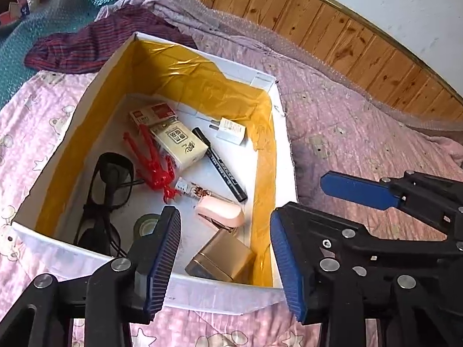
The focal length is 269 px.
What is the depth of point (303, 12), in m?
0.66
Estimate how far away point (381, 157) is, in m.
0.60
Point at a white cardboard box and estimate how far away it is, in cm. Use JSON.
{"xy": [206, 298], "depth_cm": 19.4}
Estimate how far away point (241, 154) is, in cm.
43.2
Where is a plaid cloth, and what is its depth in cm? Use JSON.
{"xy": [85, 45], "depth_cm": 42.4}
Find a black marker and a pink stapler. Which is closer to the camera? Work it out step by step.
Black marker: pixel (220, 164), depth ≈ 38.5 cm
Pink stapler: pixel (220, 212), depth ≈ 30.6 cm
Compare the depths: 30.6 < 38.5
Closer to the camera: pink stapler
